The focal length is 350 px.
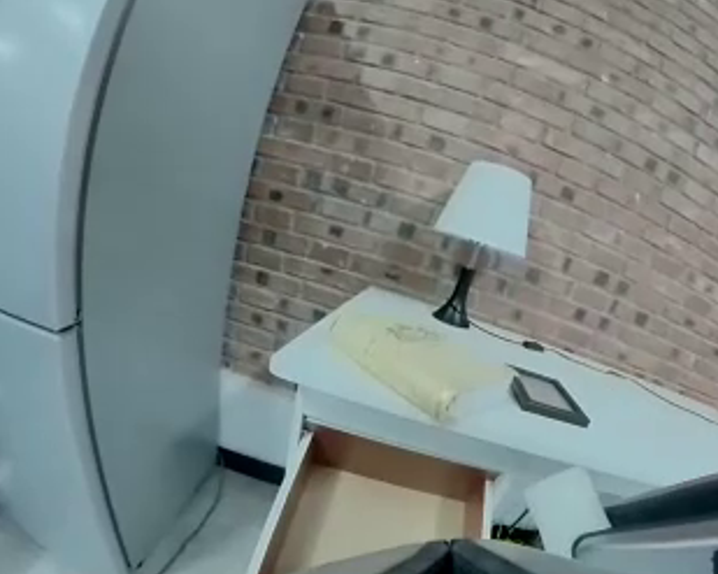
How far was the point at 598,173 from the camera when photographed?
0.817 meters

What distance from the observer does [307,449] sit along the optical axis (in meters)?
0.484

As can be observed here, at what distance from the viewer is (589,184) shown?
82.7 cm

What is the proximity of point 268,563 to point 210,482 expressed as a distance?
0.814 m

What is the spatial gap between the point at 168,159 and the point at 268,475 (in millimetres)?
975

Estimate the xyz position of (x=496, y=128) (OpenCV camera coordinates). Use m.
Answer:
(0.333, -0.423, 0.862)

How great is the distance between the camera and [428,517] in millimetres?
483

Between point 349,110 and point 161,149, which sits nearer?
point 161,149

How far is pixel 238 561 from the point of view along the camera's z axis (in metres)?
0.780

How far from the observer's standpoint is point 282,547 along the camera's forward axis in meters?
0.429

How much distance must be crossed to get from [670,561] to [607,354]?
102.7cm

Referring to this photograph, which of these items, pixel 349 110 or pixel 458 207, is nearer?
pixel 458 207

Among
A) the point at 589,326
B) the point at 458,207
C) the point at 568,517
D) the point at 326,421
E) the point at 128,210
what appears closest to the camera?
the point at 568,517

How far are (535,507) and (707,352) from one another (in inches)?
48.71

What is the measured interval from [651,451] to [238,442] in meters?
1.169

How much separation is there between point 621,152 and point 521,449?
0.891 m

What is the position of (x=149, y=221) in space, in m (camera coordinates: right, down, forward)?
(-0.378, -0.128, 0.633)

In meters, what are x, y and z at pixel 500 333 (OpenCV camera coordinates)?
(0.361, 0.111, 0.847)

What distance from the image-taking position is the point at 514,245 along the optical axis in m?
0.710

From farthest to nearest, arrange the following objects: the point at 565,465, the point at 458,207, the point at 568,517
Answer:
the point at 458,207 → the point at 565,465 → the point at 568,517

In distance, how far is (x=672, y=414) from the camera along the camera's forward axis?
0.579m

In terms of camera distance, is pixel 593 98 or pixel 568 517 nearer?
pixel 568 517

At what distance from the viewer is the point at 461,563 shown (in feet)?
0.245
